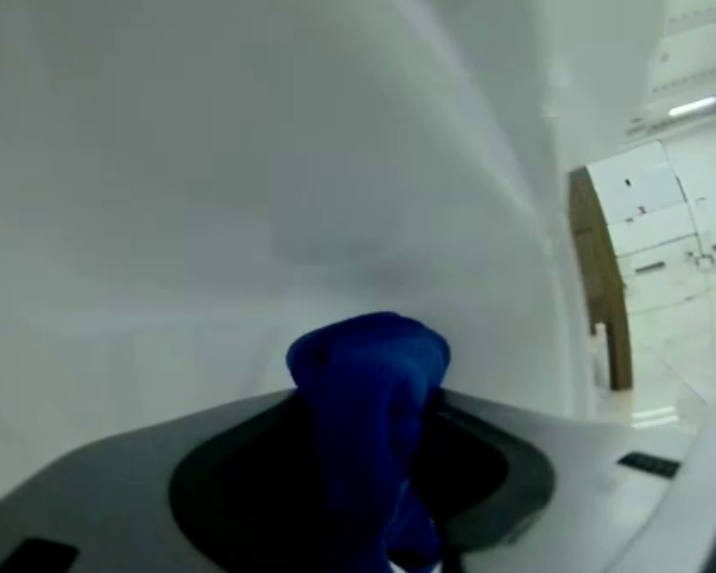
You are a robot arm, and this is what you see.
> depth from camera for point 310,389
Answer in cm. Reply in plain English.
The camera is separated from point 310,389 by 8.9 cm.
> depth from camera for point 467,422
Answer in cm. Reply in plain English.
The camera is separated from point 467,422 by 6.5 cm.
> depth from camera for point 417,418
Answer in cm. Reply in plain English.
The camera is separated from point 417,418 by 8.0 cm.
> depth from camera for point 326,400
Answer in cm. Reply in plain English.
The camera is separated from point 326,400 by 8.5 cm.
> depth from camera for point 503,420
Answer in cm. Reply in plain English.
The camera is separated from point 503,420 by 6.3 cm.
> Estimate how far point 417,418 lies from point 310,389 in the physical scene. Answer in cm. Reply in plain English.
In the real scene, point 310,389 and point 417,418 are separated by 3.8 cm, point to point.
